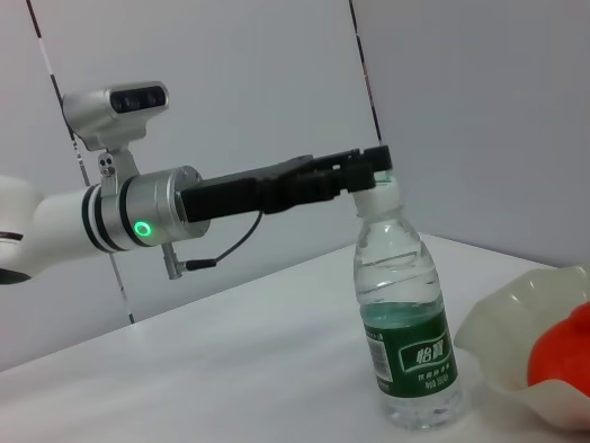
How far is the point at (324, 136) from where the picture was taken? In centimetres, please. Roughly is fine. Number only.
96
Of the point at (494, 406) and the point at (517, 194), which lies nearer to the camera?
point at (494, 406)
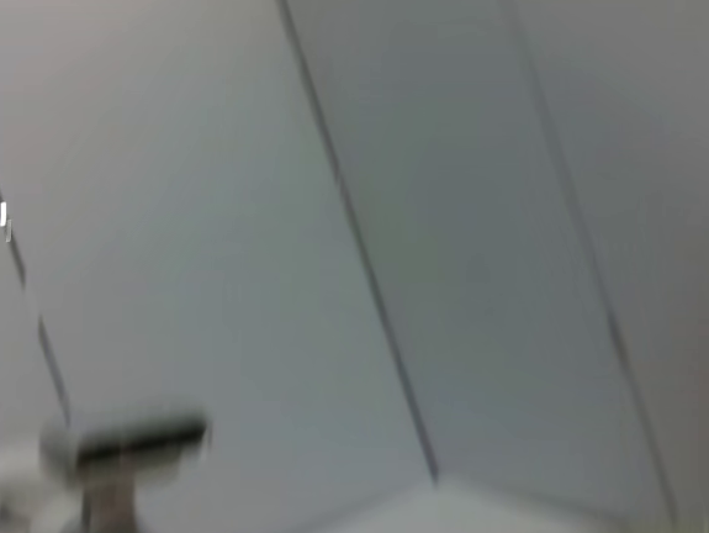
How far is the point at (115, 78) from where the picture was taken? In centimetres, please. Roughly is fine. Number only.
86
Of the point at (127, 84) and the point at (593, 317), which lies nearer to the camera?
point at (593, 317)
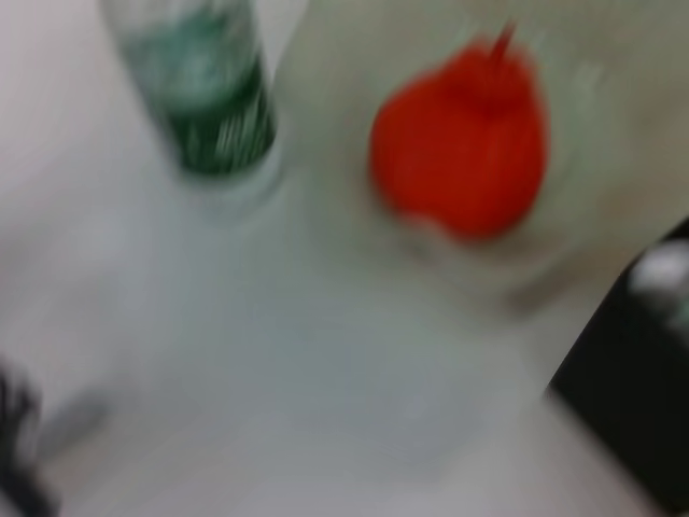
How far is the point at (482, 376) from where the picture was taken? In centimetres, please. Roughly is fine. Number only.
30
